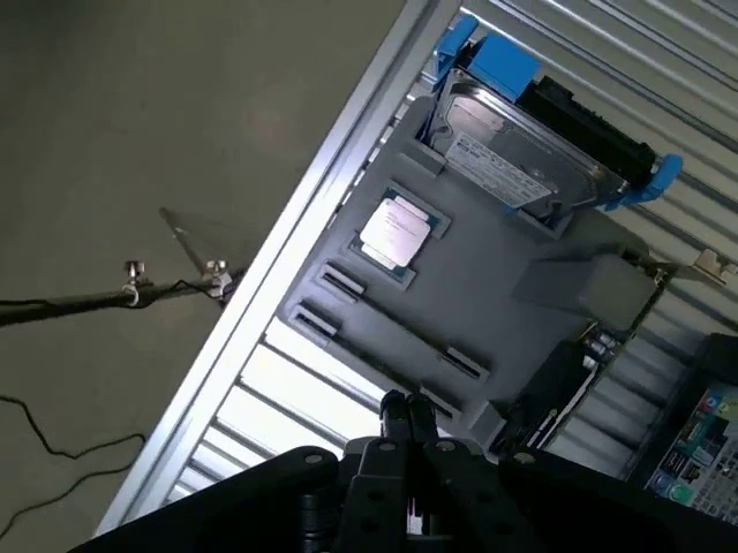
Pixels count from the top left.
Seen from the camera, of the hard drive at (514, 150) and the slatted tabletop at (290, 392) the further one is the slatted tabletop.
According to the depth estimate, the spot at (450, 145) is 282 millimeters from the camera.
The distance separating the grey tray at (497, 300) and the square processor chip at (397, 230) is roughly 93 millimeters.
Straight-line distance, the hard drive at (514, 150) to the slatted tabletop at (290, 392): 246 millimeters.
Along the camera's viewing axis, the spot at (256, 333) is 360 millimeters out.
